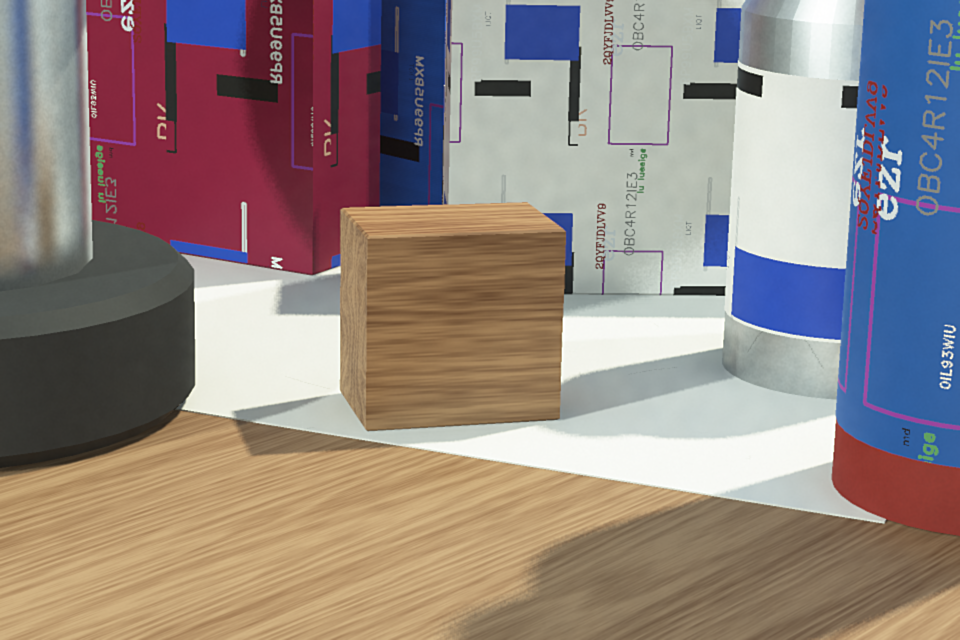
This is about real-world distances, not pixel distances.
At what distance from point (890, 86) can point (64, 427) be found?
19.6 centimetres

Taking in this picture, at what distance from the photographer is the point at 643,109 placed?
617mm

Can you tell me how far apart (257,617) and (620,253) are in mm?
263

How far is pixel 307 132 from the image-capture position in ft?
2.083

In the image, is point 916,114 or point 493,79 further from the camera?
point 493,79

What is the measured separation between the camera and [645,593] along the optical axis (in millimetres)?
406

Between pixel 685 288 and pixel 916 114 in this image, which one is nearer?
pixel 916 114

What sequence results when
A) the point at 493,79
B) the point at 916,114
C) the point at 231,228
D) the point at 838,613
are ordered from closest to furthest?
the point at 838,613 → the point at 916,114 → the point at 493,79 → the point at 231,228

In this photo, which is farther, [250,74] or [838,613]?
[250,74]

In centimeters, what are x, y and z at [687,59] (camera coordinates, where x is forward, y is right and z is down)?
(61.3, 6.1, -7.7)

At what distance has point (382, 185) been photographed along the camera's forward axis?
2.298 ft

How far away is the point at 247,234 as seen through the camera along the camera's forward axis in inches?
25.77

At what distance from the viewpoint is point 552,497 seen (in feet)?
1.503

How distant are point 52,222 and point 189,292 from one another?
3.8cm

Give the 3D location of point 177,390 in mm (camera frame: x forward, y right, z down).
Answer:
(501, -73, 17)

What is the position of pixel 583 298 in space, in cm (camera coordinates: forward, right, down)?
(62.7, 3.1, -0.6)

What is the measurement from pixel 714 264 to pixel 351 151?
0.119 meters

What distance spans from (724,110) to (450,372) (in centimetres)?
16.1

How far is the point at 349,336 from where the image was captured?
51.2 centimetres

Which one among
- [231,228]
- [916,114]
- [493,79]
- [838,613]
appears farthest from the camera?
[231,228]

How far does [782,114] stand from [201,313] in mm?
182

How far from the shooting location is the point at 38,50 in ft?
1.557

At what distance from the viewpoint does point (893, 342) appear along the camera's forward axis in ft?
1.442
